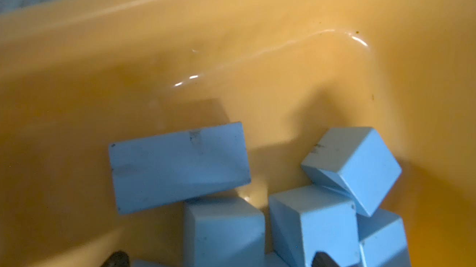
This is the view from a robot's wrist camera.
The blue building block seen at <174, 167> width? Roughly is fine. -> roughly 3cm
Would you say the light-blue building block seen at <311, 214> or the yellow plastic tub seen at <364, 26> is farther from the camera? -> the yellow plastic tub
Need the blue building block seen at <174, 167>'s length. Roughly is fine. -> roughly 6cm
How far does the blue building block seen at <174, 167> lie from the point of view of this shot? Roughly is fine. -> roughly 11cm
